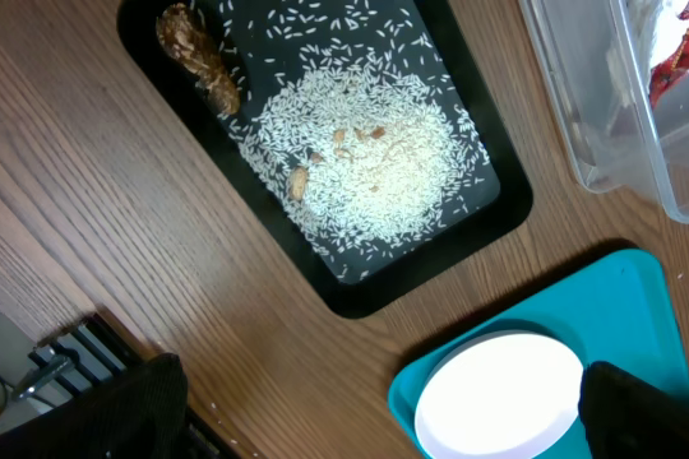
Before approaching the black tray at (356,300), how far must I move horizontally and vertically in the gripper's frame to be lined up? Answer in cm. left 2.6 cm and down 14.3 cm
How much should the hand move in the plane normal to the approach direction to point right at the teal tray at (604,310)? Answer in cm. right 22.8 cm and down 19.3 cm
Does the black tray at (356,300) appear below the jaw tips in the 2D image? no
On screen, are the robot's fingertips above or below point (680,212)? below
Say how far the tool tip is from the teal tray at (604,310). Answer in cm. approx. 41.0 cm
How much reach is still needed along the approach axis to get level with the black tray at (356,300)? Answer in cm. approx. 23.0 cm
